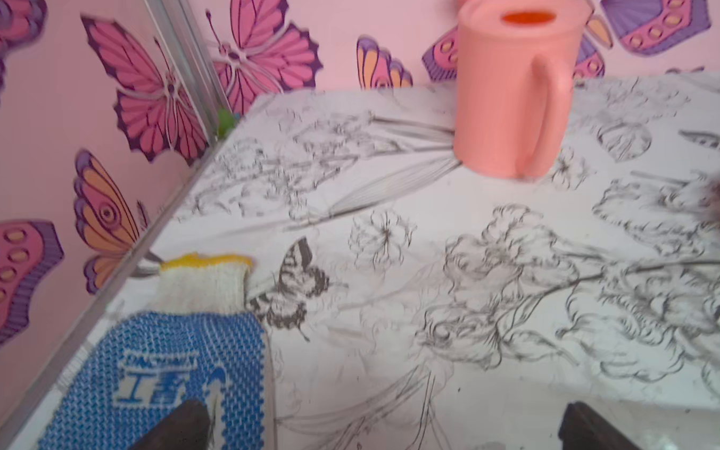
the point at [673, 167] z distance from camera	11.3 inches
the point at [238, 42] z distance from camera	18.6 inches
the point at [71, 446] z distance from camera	8.4 inches
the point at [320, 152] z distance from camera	15.3 inches
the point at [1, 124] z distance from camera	11.3 inches
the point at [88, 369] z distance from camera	9.2 inches
